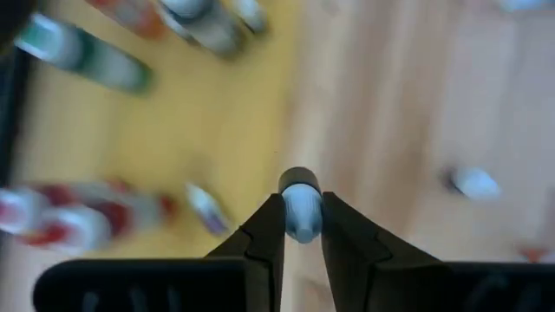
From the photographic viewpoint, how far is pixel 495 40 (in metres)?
0.212

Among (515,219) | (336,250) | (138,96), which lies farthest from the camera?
(138,96)

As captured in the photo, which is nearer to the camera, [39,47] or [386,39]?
[39,47]

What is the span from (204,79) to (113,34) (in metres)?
0.112

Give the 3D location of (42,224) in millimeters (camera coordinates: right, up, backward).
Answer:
(-157, -44, -184)

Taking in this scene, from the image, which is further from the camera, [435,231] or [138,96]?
[138,96]

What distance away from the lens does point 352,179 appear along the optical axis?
0.232m

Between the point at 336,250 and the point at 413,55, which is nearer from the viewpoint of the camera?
the point at 336,250

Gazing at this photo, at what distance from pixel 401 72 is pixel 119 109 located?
10.31 inches

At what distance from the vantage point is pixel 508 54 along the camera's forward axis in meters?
0.210

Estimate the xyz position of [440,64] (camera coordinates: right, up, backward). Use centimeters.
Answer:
(12.7, 7.5, -22.0)

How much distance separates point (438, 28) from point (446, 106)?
0.062 m

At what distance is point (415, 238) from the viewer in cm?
22.2

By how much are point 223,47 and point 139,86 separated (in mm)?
91

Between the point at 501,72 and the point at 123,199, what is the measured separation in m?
0.309

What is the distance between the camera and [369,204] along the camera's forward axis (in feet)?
0.751

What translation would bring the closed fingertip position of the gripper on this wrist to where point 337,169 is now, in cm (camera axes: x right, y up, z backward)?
(3.8, 1.0, -12.5)

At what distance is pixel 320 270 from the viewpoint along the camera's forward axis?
0.236 meters

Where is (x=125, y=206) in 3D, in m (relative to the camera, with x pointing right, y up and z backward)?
(-0.119, -0.037, -0.215)

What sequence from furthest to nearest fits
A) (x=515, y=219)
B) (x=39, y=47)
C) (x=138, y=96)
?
(x=138, y=96) → (x=515, y=219) → (x=39, y=47)

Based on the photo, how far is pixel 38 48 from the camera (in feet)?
0.607

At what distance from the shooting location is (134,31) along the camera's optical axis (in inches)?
10.27

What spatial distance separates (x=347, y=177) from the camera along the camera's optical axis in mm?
232

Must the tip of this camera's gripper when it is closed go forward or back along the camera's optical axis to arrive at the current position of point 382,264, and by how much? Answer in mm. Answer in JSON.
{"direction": "back", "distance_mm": 53}

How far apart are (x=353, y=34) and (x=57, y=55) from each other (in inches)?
8.65

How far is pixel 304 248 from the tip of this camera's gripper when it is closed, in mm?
141

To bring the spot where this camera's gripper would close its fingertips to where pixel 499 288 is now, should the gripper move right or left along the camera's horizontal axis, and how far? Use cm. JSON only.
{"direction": "right", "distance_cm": 1.8}
